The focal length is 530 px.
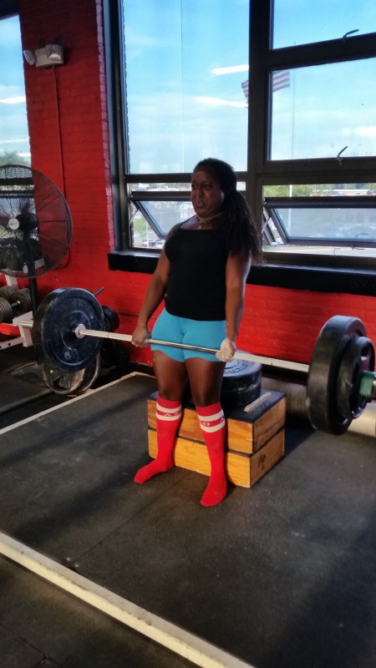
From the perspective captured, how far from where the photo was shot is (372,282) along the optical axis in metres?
2.59

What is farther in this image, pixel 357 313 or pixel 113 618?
pixel 357 313

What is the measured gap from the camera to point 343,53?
2.58 meters

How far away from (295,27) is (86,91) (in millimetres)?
1373

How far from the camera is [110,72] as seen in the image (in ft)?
11.1

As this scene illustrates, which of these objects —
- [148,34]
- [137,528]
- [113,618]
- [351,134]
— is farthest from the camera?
[148,34]

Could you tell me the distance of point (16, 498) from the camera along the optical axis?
6.94ft

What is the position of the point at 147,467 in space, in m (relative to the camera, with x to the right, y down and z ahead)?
(-0.17, 0.56, 2.24)

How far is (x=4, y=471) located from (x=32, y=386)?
1099 mm

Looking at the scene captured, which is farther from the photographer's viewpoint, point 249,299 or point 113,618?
point 249,299

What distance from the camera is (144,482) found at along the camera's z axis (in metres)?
2.20

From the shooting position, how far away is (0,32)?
402cm

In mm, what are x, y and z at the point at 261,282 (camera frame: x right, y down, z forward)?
(410, -288, 2969)

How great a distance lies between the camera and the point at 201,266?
1918mm

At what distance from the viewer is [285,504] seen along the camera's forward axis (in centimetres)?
205

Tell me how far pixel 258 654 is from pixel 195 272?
1203mm

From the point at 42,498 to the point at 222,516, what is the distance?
72 cm

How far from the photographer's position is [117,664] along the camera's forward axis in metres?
1.39

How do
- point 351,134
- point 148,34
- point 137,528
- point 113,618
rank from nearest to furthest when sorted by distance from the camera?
point 113,618
point 137,528
point 351,134
point 148,34

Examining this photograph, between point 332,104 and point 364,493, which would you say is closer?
point 364,493

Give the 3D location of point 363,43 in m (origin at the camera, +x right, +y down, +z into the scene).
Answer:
(0.83, -1.38, 2.52)

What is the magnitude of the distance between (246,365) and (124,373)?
1431 mm

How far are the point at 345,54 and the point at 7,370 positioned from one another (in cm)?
280
